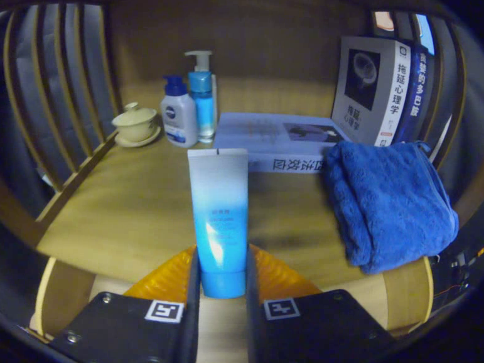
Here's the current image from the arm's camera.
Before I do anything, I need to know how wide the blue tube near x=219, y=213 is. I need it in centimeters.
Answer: 3.2 centimeters
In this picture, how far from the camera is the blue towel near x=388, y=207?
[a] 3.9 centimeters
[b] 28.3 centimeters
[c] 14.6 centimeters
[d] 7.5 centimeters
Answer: c
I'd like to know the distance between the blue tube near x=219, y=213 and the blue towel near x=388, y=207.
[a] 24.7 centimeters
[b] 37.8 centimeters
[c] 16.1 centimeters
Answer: c
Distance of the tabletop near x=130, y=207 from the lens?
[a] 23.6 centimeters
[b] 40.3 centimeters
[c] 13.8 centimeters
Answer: a
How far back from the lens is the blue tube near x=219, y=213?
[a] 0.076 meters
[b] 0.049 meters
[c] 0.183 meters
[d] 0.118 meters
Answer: d
